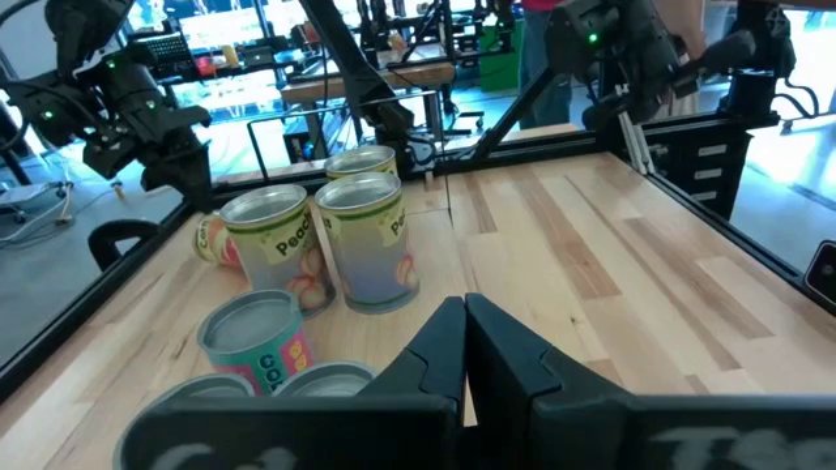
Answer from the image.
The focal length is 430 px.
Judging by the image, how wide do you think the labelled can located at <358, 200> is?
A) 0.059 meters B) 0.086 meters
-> A) 0.059 meters
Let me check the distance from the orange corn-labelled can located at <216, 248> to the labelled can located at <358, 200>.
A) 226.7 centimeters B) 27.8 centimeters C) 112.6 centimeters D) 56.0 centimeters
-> B) 27.8 centimeters
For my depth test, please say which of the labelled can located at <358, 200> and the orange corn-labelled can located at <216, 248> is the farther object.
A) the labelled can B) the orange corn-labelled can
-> B) the orange corn-labelled can
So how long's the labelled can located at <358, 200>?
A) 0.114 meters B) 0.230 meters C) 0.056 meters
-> A) 0.114 meters
